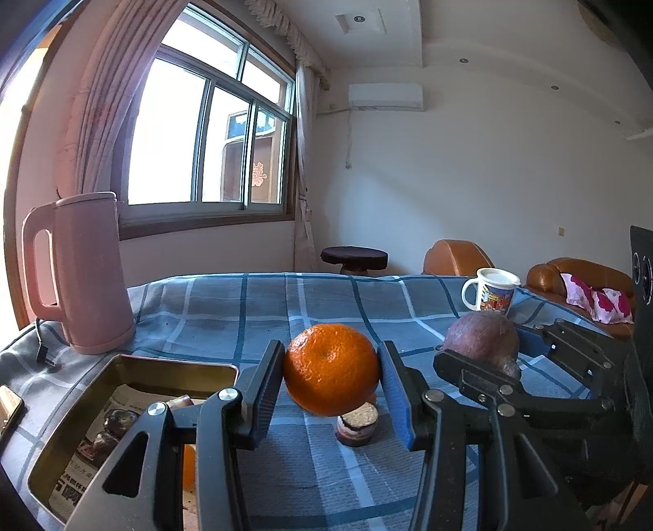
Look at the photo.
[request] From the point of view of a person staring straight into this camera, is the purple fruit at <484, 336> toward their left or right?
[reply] left
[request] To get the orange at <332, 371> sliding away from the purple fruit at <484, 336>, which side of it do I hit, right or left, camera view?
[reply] right
